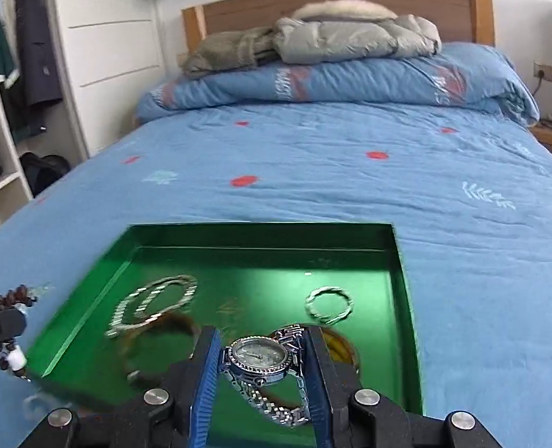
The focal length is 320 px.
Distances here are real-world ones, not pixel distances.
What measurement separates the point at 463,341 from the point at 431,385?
5.3 centimetres

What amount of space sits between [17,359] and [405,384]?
0.843 ft

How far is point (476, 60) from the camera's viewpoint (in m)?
0.90

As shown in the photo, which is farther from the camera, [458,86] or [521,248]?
[458,86]

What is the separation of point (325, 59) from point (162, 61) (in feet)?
3.78

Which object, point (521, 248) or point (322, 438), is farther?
point (521, 248)

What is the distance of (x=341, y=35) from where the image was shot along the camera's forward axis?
37.60 inches

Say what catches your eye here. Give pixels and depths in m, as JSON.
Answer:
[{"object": "silver watch", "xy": [258, 356], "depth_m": 0.117}, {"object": "grey padded jacket", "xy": [354, 32], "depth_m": 0.947}]

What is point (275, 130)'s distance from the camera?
78.5cm

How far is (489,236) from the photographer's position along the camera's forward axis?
334 mm

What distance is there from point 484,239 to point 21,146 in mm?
1701

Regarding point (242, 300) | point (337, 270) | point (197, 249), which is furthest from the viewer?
point (197, 249)

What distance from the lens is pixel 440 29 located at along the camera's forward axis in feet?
3.80

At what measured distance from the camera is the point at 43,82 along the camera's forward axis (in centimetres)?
99.2

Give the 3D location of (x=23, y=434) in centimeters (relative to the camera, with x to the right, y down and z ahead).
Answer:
(-20.4, 16.6, 15.9)

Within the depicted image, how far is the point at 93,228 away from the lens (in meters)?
0.45

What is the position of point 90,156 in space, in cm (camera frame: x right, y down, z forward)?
(-82.9, -32.3, 127.3)

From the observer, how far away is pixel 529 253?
0.30 m
